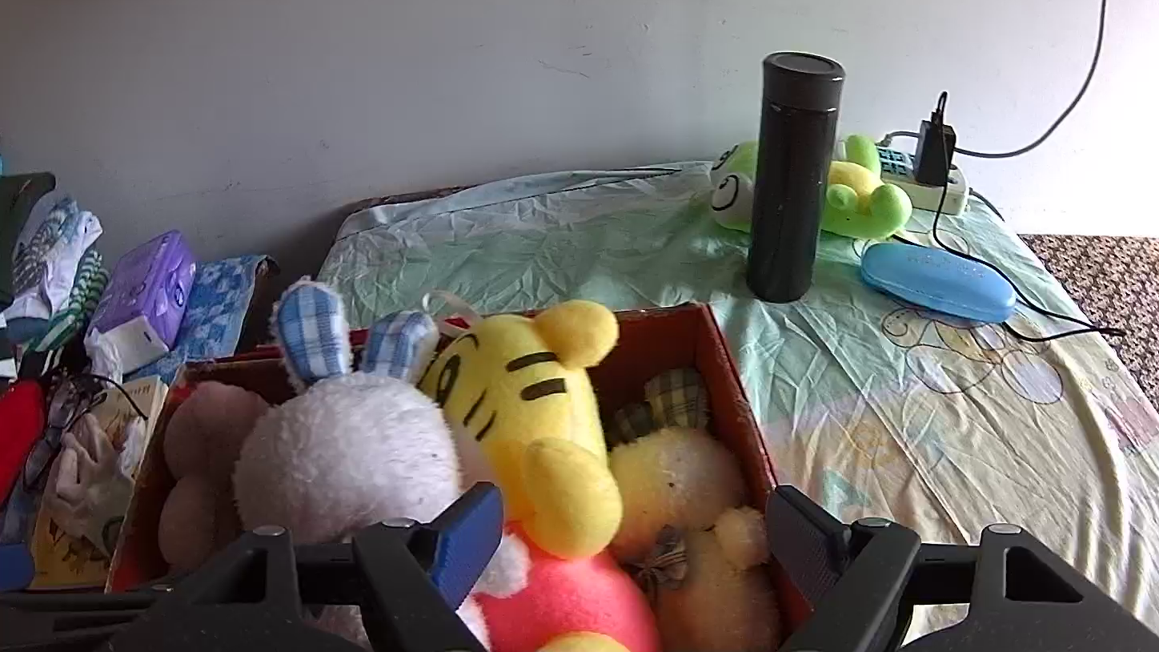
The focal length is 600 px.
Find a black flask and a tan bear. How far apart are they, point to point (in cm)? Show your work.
Black flask: at (788, 178), depth: about 42.2 cm
Tan bear: at (684, 475), depth: about 22.9 cm
Offset in the image plane: about 19.8 cm
Depth offset = 42.2 - 22.9 = 19.3 cm
Distance = sqrt(offset in the image plane^2 + depth offset^2) = sqrt(19.8^2 + 19.3^2) = 27.7 cm
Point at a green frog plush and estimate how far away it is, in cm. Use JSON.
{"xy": [862, 195], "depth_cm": 51.9}
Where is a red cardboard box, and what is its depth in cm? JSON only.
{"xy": [727, 374], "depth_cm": 25.7}
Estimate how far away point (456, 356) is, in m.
0.23
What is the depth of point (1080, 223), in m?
0.83
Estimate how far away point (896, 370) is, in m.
0.44
